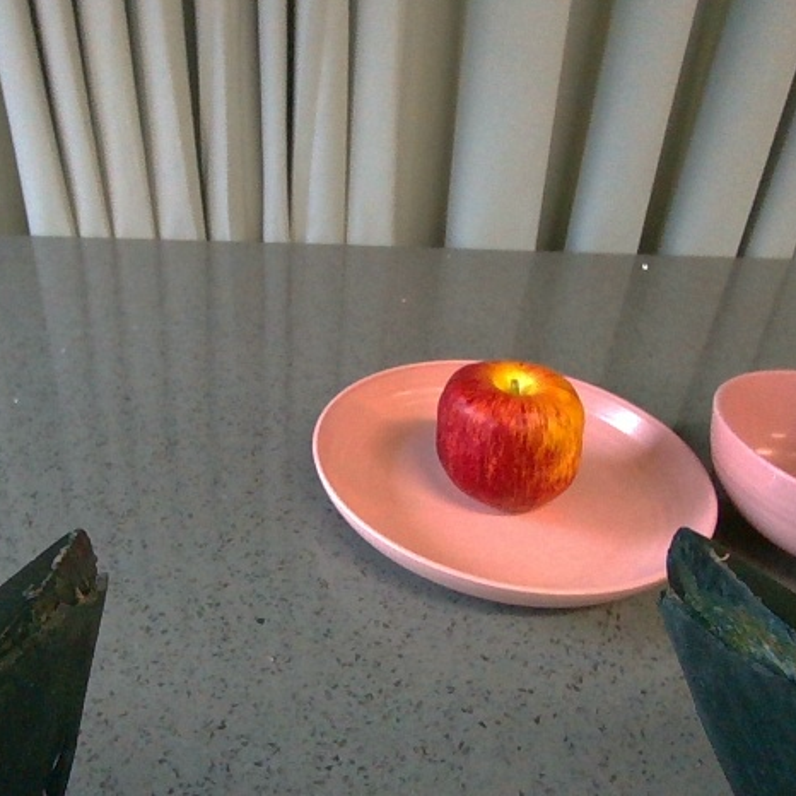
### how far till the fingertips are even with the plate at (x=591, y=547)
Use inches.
Approx. 6.3 in

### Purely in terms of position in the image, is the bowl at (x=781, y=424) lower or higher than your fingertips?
Higher

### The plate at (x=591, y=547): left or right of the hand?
Right

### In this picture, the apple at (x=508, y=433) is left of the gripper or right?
Right

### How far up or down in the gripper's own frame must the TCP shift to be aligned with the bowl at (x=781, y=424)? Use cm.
Down 12.9 cm

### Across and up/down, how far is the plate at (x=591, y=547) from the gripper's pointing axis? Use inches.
Right 4.8 in, down 5.9 in

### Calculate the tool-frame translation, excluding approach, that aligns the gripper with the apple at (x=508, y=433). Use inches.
Right 3.2 in, down 3.8 in

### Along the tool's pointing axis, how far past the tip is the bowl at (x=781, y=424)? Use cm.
Approx. 23.5 cm

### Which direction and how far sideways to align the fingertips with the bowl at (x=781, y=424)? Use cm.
Right 25.0 cm

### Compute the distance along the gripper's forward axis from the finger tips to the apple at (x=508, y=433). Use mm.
Approx. 177 mm

